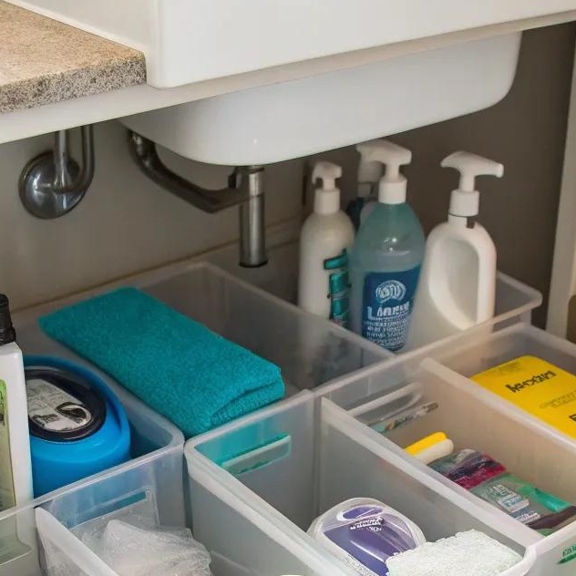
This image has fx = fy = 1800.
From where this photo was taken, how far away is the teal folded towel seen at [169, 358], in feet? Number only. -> 6.3
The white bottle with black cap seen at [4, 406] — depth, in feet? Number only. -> 5.7
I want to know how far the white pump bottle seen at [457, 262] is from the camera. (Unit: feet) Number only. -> 6.7
